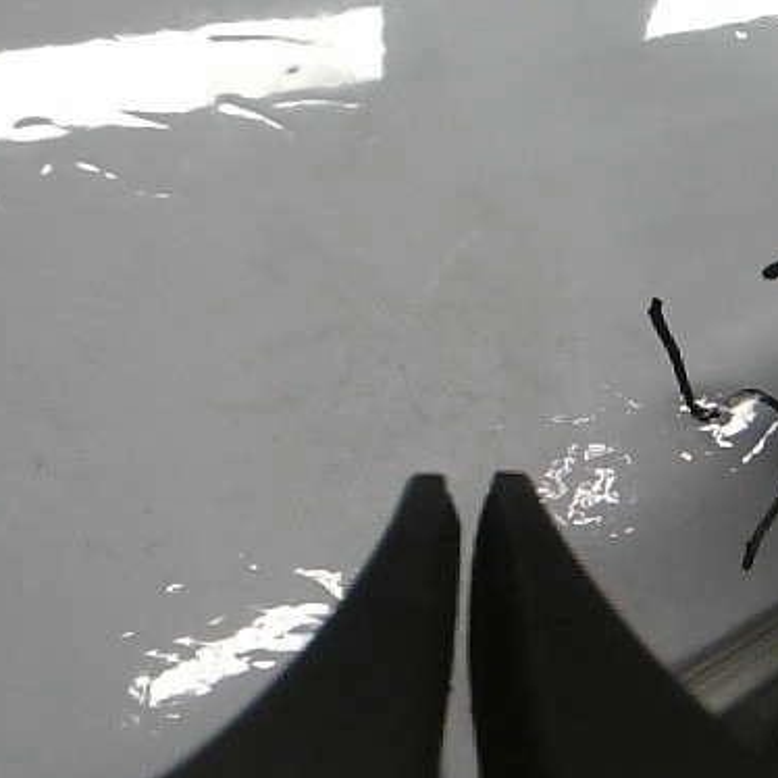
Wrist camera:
- What is the Euclidean distance from the gripper fingertips to the glossy white whiteboard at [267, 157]? (Unit: centimetres)
- 19.7 centimetres.
